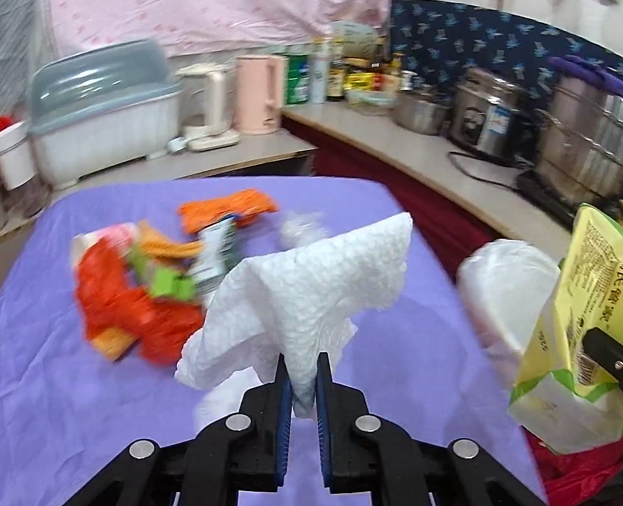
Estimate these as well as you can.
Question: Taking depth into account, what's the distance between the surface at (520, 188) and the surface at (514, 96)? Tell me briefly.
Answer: Approximately 29.6cm.

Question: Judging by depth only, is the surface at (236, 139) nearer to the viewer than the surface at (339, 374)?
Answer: No.

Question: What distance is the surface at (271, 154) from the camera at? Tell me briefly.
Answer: 77.5cm or so.

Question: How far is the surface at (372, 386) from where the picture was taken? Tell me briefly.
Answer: 29.0cm from the camera.

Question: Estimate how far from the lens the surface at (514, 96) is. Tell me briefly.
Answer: I'd estimate 67.7cm.

